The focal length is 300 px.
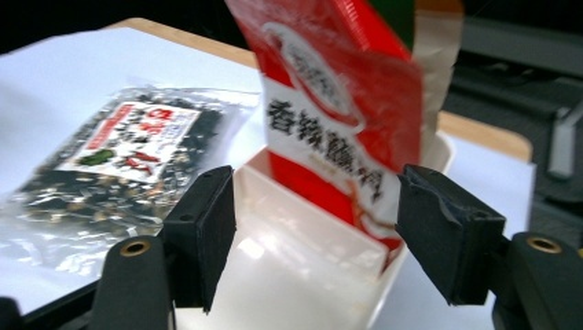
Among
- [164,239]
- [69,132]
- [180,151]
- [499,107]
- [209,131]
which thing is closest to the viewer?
[164,239]

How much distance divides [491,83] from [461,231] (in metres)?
2.020

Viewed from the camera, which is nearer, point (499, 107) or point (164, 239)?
point (164, 239)

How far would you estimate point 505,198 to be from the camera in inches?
11.77

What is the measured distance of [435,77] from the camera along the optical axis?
18.5 centimetres

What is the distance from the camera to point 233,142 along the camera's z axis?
35.3cm

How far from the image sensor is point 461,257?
7.0 cm

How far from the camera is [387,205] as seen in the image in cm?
17.1

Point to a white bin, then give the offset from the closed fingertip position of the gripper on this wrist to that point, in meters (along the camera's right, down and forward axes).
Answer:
(296, 275), offset (-0.005, 0.081, 0.123)

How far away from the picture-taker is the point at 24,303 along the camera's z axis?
22.6 centimetres

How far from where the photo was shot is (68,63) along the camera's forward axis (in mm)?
486

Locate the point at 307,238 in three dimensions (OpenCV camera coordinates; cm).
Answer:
(1.3, 5.9, 23.8)

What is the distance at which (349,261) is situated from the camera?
0.221m

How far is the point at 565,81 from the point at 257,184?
7.286 feet

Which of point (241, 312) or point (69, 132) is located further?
point (69, 132)

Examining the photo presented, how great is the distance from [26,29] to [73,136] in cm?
100.5

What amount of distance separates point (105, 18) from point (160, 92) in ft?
3.747

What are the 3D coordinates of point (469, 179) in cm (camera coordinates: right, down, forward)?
(19.0, 1.5, 31.6)
